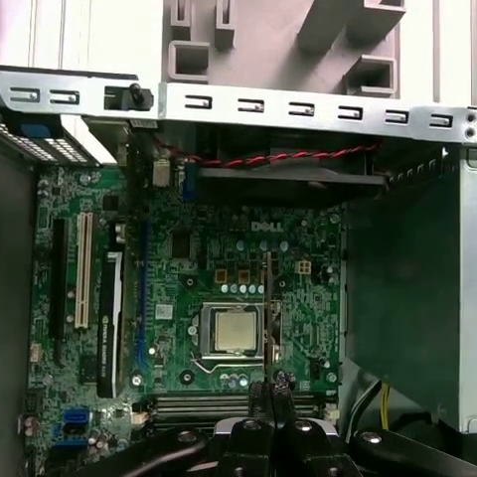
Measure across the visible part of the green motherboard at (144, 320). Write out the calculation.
Physical size: about 24.3 cm
Endpoints: (31, 316), (339, 327)
Size in the image = sqrt((339 - 31)^2 + (327 - 316)^2) = 308 px
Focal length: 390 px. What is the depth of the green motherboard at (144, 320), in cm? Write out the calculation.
Depth = focal length * physical size / size in the image = 390 * 24.3 / 308 = 30.8 cm
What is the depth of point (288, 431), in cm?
11.0
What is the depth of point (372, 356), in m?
0.286
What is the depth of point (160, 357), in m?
0.307
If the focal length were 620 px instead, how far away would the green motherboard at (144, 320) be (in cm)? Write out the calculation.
Depth = focal length * physical size / size in the image = 620 * 24.3 / 308 = 48.9 cm
